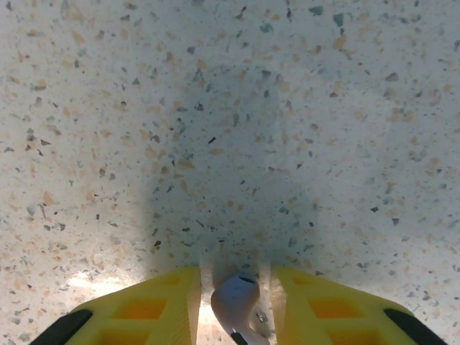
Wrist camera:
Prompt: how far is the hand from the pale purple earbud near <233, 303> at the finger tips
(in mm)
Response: 7 mm

